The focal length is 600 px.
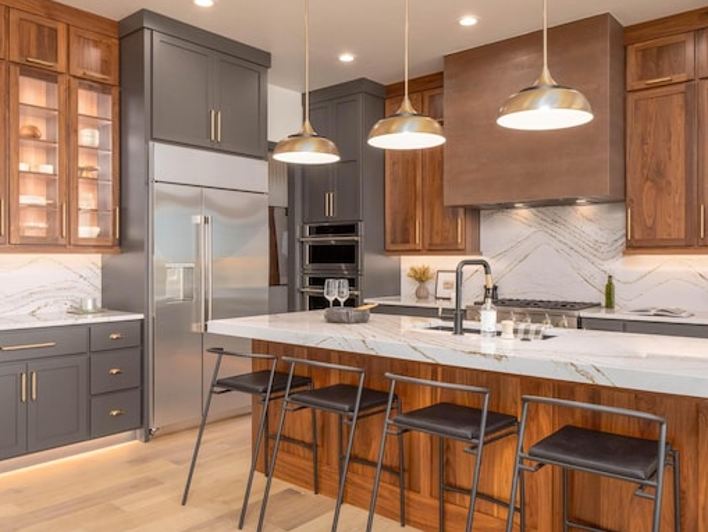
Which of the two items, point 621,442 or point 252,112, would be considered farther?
point 252,112

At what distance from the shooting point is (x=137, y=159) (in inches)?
167

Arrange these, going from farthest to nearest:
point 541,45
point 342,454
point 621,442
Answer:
point 541,45 > point 342,454 > point 621,442

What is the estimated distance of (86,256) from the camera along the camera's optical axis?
4.49m

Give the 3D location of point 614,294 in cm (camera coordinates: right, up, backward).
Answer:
(204, -22, -467)

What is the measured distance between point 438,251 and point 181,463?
114 inches

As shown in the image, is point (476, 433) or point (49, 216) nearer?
point (476, 433)

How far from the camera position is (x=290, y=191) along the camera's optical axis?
20.1 ft

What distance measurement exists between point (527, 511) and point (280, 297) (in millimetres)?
3919

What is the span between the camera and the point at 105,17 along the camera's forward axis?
14.1 feet

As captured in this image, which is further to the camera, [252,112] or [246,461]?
[252,112]

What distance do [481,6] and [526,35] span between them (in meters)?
0.64

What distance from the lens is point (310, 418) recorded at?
10.6 ft

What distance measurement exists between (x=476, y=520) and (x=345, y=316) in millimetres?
1133

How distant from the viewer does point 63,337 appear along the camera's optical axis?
12.5ft

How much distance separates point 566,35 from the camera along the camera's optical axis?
14.2 ft

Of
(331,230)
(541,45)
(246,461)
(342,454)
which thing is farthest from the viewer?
(331,230)

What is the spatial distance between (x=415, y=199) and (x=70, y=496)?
12.1 ft

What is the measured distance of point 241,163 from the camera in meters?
4.82

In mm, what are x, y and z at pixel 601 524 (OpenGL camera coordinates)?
(930, -970, -2228)

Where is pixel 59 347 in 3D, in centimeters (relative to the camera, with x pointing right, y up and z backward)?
(-188, -52, -378)

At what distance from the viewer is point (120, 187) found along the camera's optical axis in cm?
438

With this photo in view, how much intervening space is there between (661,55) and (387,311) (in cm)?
297
